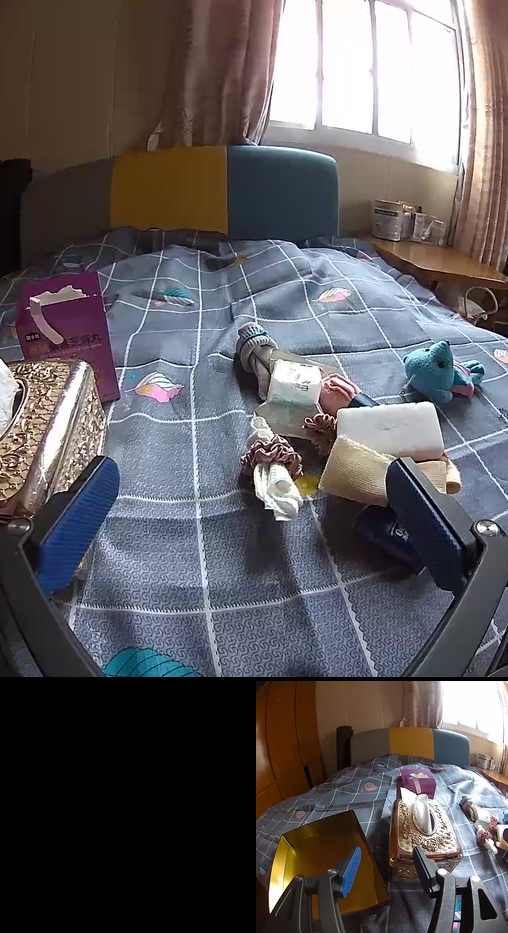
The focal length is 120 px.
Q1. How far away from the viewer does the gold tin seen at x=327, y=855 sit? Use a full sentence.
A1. Measured from the camera, the gold tin seen at x=327, y=855 is 280 millimeters away.

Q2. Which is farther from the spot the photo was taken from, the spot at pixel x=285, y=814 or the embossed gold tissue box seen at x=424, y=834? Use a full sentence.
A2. Comparing the embossed gold tissue box seen at x=424, y=834 and the spot at pixel x=285, y=814, the more distant object is the spot at pixel x=285, y=814.

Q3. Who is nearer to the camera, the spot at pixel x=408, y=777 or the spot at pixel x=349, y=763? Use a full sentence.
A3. Between the spot at pixel x=408, y=777 and the spot at pixel x=349, y=763, the lens is nearest to the spot at pixel x=408, y=777.

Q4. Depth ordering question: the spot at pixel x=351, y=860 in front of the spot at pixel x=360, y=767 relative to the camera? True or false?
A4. True

